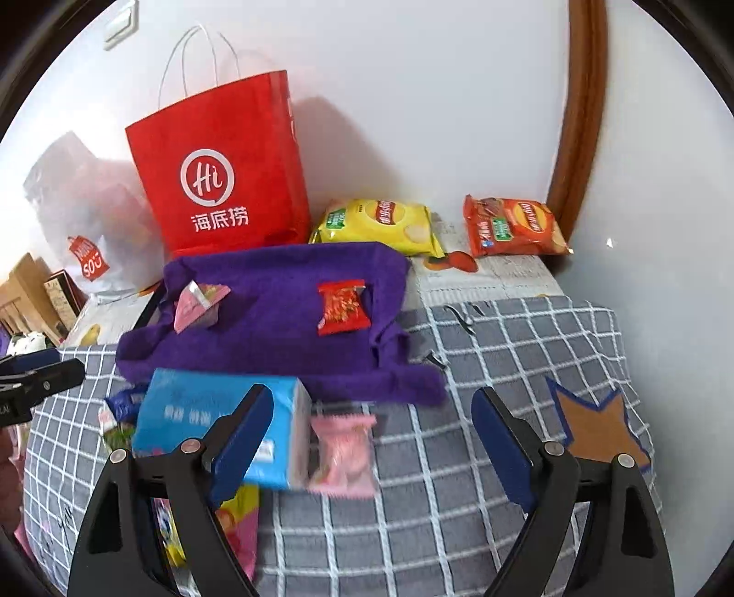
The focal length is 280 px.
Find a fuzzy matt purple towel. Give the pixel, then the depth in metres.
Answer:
(285,322), 0.317 metres

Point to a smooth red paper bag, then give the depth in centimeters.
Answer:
(220, 170), 28.4 centimeters

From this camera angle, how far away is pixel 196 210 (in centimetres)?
32.0

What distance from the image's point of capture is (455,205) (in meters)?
0.469

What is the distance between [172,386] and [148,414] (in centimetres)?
3.6

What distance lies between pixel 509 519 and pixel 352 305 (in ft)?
0.870

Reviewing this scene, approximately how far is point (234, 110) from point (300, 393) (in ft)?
0.999

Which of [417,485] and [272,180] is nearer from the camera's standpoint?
[417,485]

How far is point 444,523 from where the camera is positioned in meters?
0.174

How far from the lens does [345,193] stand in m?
0.445

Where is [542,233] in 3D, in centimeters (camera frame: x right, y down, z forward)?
(28.2, -13.1, 39.7)

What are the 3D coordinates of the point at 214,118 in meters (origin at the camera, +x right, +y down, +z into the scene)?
(-0.183, -0.223, 0.230)

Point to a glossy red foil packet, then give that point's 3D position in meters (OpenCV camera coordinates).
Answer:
(342,306), at (-0.033, -0.006, 0.308)

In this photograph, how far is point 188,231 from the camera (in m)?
0.343

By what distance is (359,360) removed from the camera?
0.275 meters

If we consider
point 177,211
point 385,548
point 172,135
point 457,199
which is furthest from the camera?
point 457,199

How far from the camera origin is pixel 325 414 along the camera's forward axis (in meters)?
0.245

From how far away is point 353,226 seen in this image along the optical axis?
0.386 meters

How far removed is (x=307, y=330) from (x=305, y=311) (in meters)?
0.029
